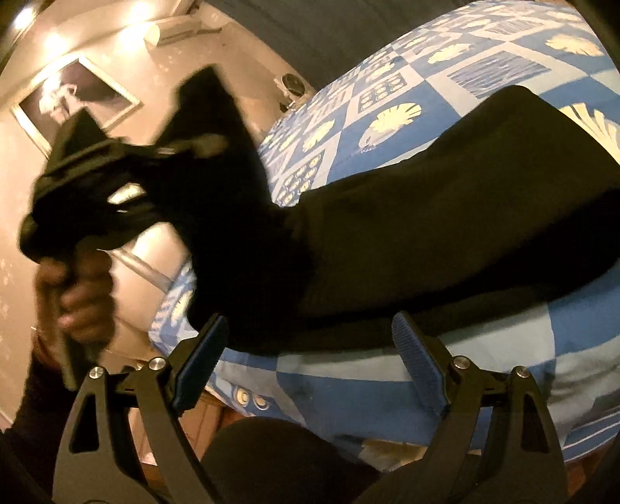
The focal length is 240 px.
Prompt: How far does the camera sit from the spot at [428, 413] (millimeters)? Just the number.
Response: 101

Prompt: Find the depth of the spot at [449, 147]. (Unit: millimeters) Just the number.
Response: 154

Prompt: From the spot at [174, 256], how far is the spot at [428, 413] (millimeters)? Just the number.
Response: 1125

Prompt: Tell me the distance from the camera to the spot at [378, 137]. (Unit: millimeters) Just the number.
Response: 338

Prompt: Could you work out the distance between the spot at [325, 392] and the spot at [449, 147] (millimeters)? Just the number.
Response: 215

Prompt: Report the depth value at the spot at [163, 270]. (Unit: millimeters) Just the number.
Response: 923

